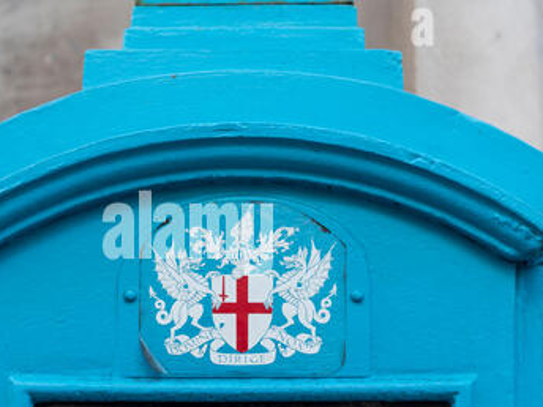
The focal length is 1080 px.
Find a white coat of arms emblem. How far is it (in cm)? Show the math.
Pixel: (243, 295)
Opposite edges: (153, 300), (337, 292)
Size in pixels = √((337 - 153)² + (300 - 292)²) = 184 px
Actual size ≈ 12.4 cm
Distance from the camera = focal length · actual size / size in pixels = 1080 · 12.4 / 184 = 72.8 cm
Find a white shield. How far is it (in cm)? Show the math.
Pixel: (242, 309)
Opposite edges: (242, 352), (243, 276)
Size in pixels = √((243 - 242)² + (352 - 276)²) = 76 px
Actual size ≈ 5.1 cm
Distance from the camera = focal length · actual size / size in pixels = 1080 · 5.1 / 76 = 72.5 cm
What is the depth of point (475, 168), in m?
0.726
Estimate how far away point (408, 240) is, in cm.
73.9
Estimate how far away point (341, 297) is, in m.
0.737
